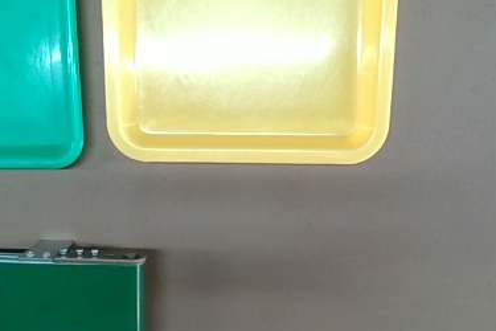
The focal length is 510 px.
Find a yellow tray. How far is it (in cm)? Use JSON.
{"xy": [251, 3], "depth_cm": 48.1}
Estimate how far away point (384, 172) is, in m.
0.51
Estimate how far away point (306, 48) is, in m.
0.49
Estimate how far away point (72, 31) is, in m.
0.47
